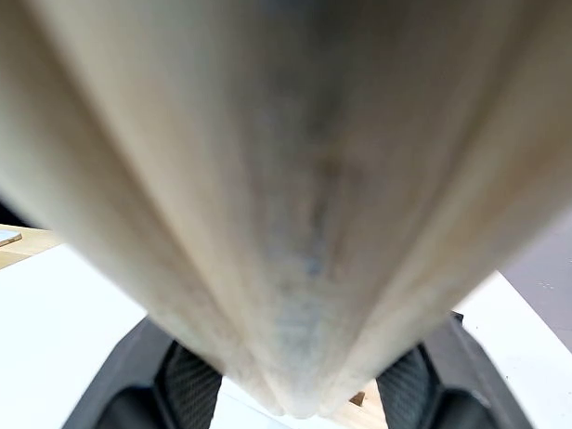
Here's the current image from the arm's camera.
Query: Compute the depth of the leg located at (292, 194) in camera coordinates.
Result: Depth: 45 mm.
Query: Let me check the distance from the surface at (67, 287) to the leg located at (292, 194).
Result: Looks like 422 mm.
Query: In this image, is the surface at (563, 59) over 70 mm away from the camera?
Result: No
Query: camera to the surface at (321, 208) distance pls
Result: Looks like 45 mm.
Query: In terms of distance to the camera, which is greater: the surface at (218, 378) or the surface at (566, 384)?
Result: Probably the surface at (566, 384).
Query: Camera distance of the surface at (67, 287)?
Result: The camera is 352 mm from the surface at (67, 287).
